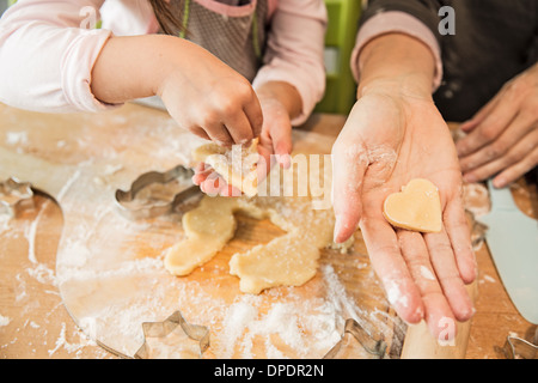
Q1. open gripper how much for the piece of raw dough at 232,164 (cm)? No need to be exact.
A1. Close to 5 centimeters.

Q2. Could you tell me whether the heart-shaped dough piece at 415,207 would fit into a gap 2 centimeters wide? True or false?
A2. false

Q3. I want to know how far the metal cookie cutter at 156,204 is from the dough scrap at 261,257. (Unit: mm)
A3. It's about 114 millimeters.

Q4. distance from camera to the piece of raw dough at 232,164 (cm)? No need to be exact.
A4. Maybe 52 centimeters.

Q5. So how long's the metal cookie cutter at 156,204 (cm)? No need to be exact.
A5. Best guess, 7 centimeters.

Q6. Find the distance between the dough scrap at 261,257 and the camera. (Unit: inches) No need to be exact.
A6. The camera is 22 inches from the dough scrap at 261,257.

